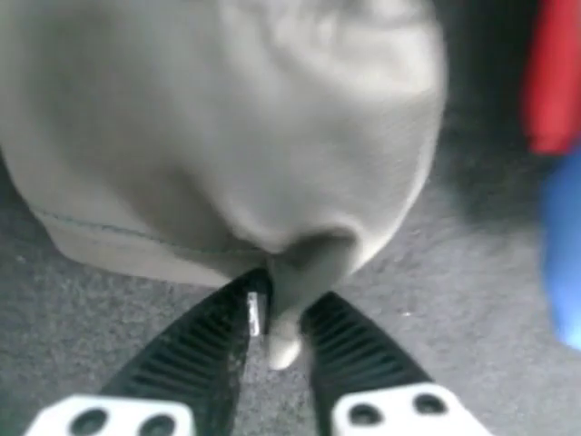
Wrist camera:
For the spot at pixel [338, 321] versus the spot at pixel [119, 209], closer to the camera is the spot at pixel [338, 321].
For the spot at pixel [471, 173] versus the spot at pixel [516, 379], closer to the camera is the spot at pixel [471, 173].
For the spot at pixel [532, 41] versus the spot at pixel [386, 322], closer to the camera is the spot at pixel [532, 41].
From the lens, the spot at pixel [458, 242] is about 13.7 cm away.
From the spot at pixel [338, 321] to the spot at pixel [458, 242] it is 5.8 cm.
